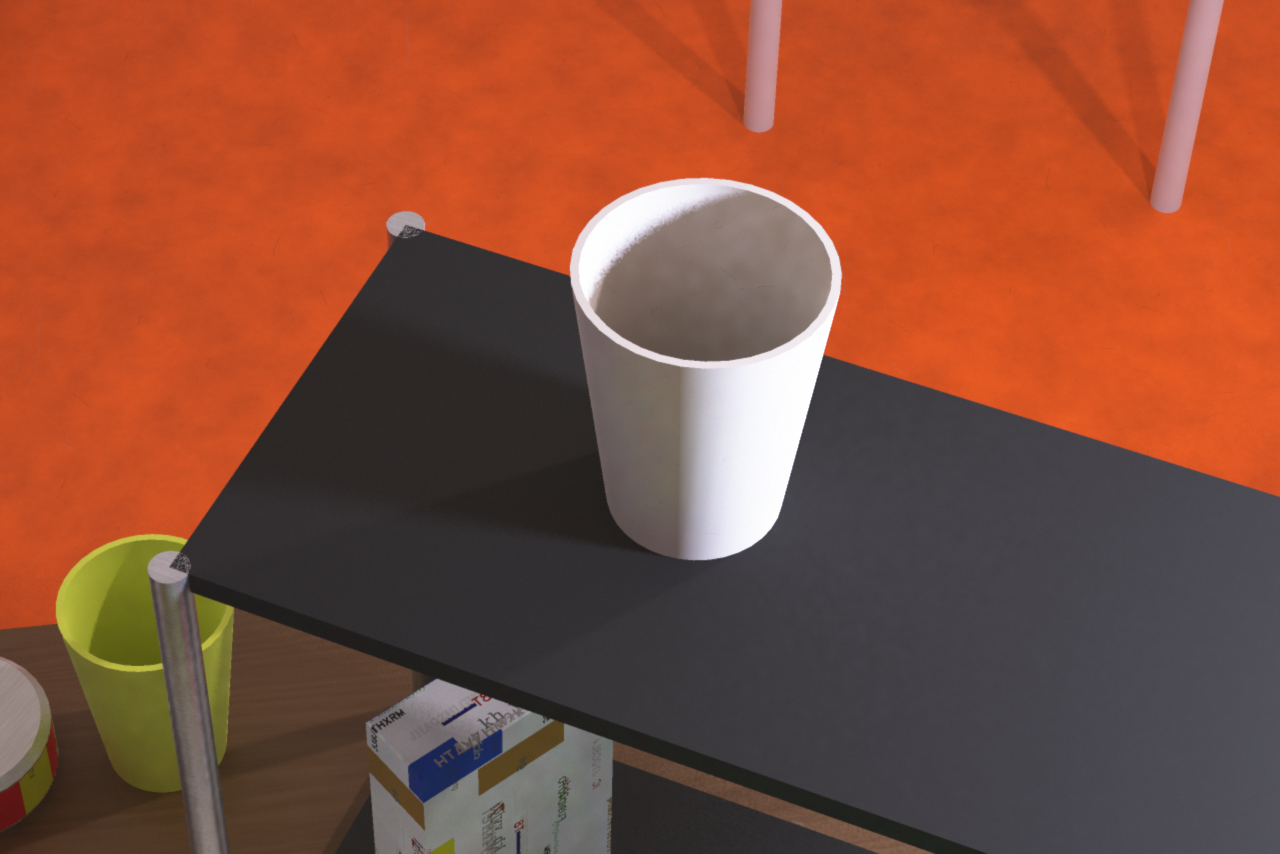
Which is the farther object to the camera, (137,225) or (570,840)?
(137,225)

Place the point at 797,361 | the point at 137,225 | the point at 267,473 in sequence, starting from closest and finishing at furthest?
the point at 797,361 → the point at 267,473 → the point at 137,225

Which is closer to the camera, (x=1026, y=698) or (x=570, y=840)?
(x=1026, y=698)

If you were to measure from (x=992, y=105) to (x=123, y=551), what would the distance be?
1654 millimetres

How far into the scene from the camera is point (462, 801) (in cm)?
114.6

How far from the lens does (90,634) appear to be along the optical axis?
1310 mm

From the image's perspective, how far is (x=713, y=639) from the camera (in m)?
1.013

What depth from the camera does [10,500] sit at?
8.083 ft

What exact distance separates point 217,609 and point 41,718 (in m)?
0.092

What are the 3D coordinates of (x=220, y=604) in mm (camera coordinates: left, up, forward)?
(181, -77, 1301)

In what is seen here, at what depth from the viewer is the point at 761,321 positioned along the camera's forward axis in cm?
103.2

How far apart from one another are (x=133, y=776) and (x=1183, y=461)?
54.22 inches

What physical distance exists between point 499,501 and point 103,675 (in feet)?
0.928

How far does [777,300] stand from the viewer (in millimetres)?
1022

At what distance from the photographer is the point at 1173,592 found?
1.031 m

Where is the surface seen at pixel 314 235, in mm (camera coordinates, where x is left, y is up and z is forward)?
(289, 170, 2682)

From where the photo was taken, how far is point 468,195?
2.721 metres

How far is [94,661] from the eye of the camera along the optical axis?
125.5cm

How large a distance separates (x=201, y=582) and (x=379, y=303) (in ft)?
0.470

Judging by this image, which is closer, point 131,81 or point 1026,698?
point 1026,698

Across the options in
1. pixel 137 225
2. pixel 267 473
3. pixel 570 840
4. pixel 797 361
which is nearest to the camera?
pixel 797 361

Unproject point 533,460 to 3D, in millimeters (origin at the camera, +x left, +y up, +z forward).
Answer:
(38, -12, 1066)

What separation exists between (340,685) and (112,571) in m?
0.128
